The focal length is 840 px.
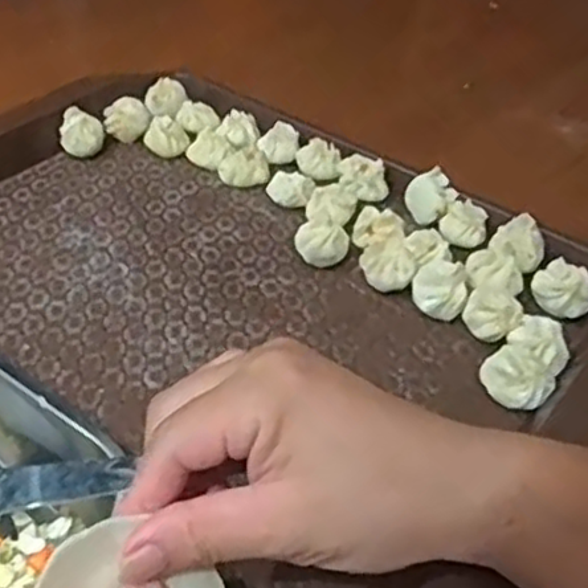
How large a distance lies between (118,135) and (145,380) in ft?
0.76

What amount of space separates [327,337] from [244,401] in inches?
7.72

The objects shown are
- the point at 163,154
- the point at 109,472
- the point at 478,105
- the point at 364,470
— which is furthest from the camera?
the point at 478,105

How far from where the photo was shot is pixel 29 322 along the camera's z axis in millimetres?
448

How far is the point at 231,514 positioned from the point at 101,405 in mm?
162

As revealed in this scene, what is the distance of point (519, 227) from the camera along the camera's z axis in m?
0.49

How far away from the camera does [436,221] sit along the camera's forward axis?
0.53m

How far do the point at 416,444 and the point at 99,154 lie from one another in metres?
0.38

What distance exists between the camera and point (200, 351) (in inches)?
17.25

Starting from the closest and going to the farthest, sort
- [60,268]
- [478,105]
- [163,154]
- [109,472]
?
[109,472], [60,268], [163,154], [478,105]

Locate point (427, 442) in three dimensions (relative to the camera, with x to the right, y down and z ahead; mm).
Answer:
(42, 47, 274)

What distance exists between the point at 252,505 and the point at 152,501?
0.03m

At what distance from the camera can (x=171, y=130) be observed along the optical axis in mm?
572

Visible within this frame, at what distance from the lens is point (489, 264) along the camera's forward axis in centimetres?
47.8

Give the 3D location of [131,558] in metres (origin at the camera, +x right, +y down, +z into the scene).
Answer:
(-0.052, 0.083, 0.269)

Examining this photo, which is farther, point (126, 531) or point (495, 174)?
point (495, 174)

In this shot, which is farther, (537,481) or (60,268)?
(60,268)

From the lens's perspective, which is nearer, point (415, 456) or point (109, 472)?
point (415, 456)

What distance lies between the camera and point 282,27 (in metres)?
0.78

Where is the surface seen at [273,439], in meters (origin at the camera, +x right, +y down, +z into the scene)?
(-0.007, 0.044, 0.261)

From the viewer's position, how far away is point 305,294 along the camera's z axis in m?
0.48

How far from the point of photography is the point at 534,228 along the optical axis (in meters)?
0.51

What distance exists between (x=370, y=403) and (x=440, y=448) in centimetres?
2.7
